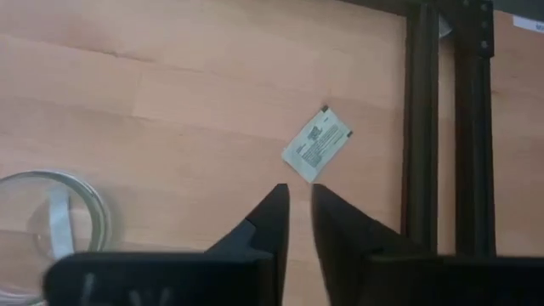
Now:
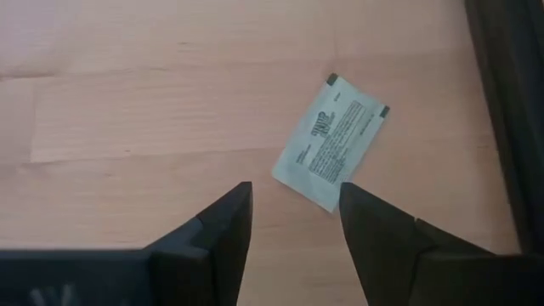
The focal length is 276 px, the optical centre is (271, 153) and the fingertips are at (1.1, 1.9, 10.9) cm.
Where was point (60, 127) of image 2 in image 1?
[155, 97]
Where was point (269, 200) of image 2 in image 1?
[276, 170]
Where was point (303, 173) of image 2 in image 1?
[298, 159]
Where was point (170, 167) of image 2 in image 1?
[220, 137]
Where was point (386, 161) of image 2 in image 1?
[344, 162]
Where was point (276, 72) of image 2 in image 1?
[293, 96]
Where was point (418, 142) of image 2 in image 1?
[363, 155]
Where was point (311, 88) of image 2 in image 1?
[311, 111]
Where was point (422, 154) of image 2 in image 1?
[363, 162]
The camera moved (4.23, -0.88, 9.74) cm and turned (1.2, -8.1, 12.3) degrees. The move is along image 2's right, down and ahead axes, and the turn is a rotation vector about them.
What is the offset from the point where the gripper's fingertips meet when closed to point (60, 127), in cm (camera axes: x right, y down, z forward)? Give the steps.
In image 1: (155, 97)
Lens distortion: small
Without the rotation = (155, 97) rotated by (-1.2, 8.1, -12.3) degrees = (191, 126)
Parallax in x = 191 − 60 = 131 px
Pixels from centre = 191 − 271 = -80 px
Depth = (focal length × move right − pixels from centre × move ahead) / parallax = (276 × 4.23 − (-80) × 9.74) / 131 = (1167.48 − (-779.2)) / 131 = 1946.68 / 131 = 14.9 cm
Right of the camera = (x − centre x) × depth / focal length = (60 − 271) × 14.9 / 276 = -11.4 cm
Down from the camera = (y − centre y) × depth / focal length = (127 − 153) × 14.9 / 276 = -1.4 cm
Offset = (right, down, depth) − fingertips = (-11.4, -1.4, 14.9) − (1.1, 1.9, 10.9) = (-12.5, -3.3, 4.0) cm
Is that point where the fingertips would close? no
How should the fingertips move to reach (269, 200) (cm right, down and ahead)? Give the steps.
In image 1: (276, 170)
Lens distortion: small
Without the rotation = (276, 170) rotated by (-1.2, 8.1, -12.3) degrees = (319, 170)
Parallax in x = 319 − 269 = 50 px
Pixels from centre = 319 − 271 = 48 px
Depth = (focal length × move right − pixels from centre × move ahead) / parallax = (276 × 4.23 − 48 × 9.74) / 50 = (1167.48 − 467.52) / 50 = 699.96 / 50 = 14.0 cm
Right of the camera = (x − centre x) × depth / focal length = (269 − 271) × 14.0 / 276 = -0.1 cm
Down from the camera = (y − centre y) × depth / focal length = (200 − 153) × 14.0 / 276 = 2.4 cm
Offset = (right, down, depth) − fingertips = (-0.1, 2.4, 14.0) − (1.1, 1.9, 10.9) = (-1.2, 0.5, 3.1) cm
Is that point where the fingertips would close? no
